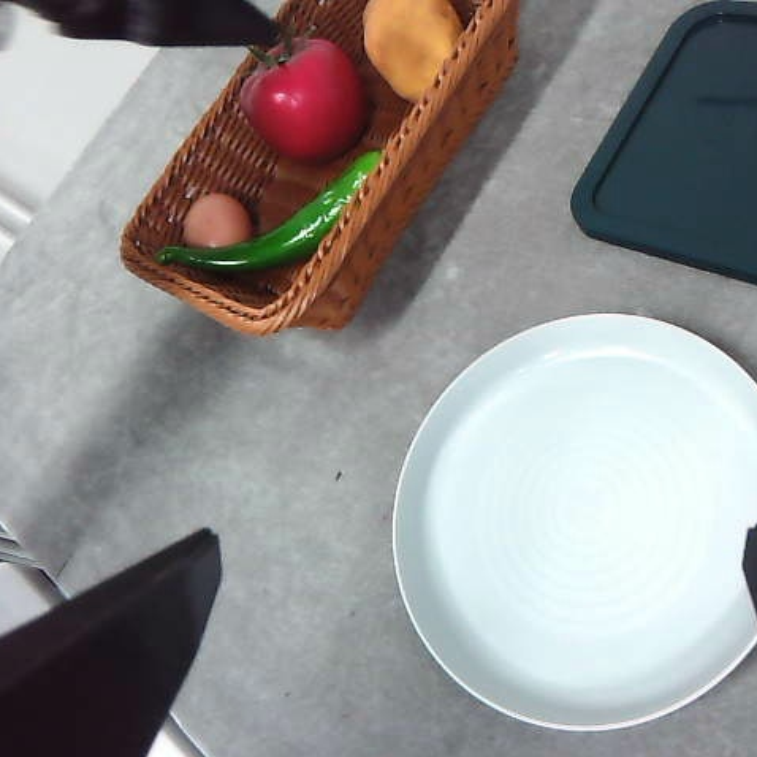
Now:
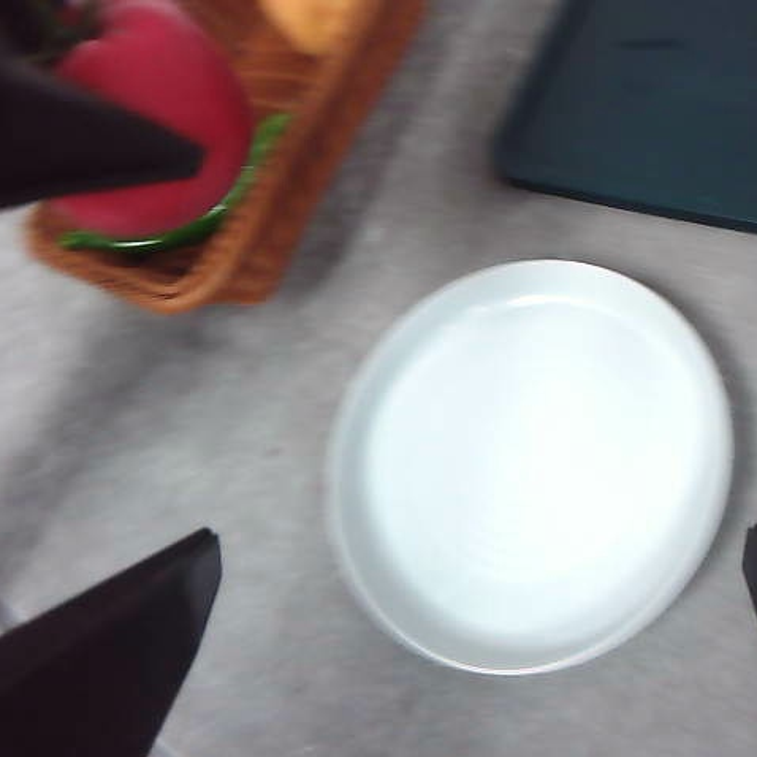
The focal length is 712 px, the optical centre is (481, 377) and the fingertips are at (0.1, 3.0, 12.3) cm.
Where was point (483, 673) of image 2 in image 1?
[532, 724]
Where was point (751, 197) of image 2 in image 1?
out of view
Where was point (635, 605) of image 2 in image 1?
[694, 674]
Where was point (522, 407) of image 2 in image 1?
[588, 457]
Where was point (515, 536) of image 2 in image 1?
[573, 587]
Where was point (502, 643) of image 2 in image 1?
[553, 695]
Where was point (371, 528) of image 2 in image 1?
[429, 562]
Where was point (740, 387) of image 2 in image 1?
out of view
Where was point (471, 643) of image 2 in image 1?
[520, 691]
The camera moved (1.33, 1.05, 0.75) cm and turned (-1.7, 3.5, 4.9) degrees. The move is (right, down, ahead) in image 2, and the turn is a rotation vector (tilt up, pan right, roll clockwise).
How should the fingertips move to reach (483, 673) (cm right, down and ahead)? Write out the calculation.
Match in image 1: (532, 724)
Lens distortion: small
Corrected for the turn = (532, 724) rotated by (1.7, -3.5, -4.9) degrees = (516, 693)
Shift in x = 516 - 483 = 33 px
Pixels from centre = 516 - 481 = 35 px
Depth = (focal length × move right - pixels from centre × move ahead) / shift = (712 × 1.33 - 35 × 0.75) / 33 = (946.96 - 26.25) / 33 = 920.71 / 33 = 27.9 cm
Right of the camera = (x - centre x) × depth / focal length = (483 - 481) × 27.9 / 712 = 0.1 cm
Down from the camera = (y - centre y) × depth / focal length = (673 - 377) × 27.9 / 712 = 11.6 cm
Offset = (right, down, depth) - fingertips = (0.1, 11.6, 27.9) - (0.1, 3.0, 12.3) = (0.0, 8.6, 15.6) cm
Would closing now pinch that exact spot? no
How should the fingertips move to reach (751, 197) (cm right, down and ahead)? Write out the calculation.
Match in image 1: out of view, so can't triangulate
Estimated depth ≈ 32.2 cm
Right of the camera = (x - centre x) × depth / focal length = (751 - 481) × 32.2 / 712 = 12.2 cm
Down from the camera = (y - centre y) × depth / focal length = (197 - 377) × 32.2 / 712 = -8.1 cm
Offset = (right, down, depth) - fingertips = (12.2, -8.1, 32.2) - (0.1, 3.0, 12.3) = (12.1, -11.1, 19.9) cm
Would closing now pinch that exact spot? no
